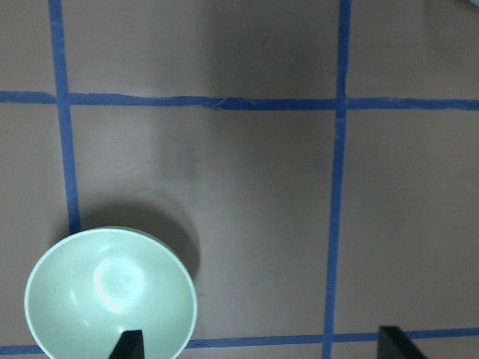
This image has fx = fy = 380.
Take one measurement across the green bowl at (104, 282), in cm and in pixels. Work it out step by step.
True size ≈ 13.4 cm
Edges: (24, 307), (196, 297)
Size in the image = √((196 − 24)² + (307 − 297)²) = 172 px
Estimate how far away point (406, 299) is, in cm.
39.6
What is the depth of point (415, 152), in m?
0.361
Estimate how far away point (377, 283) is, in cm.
38.8
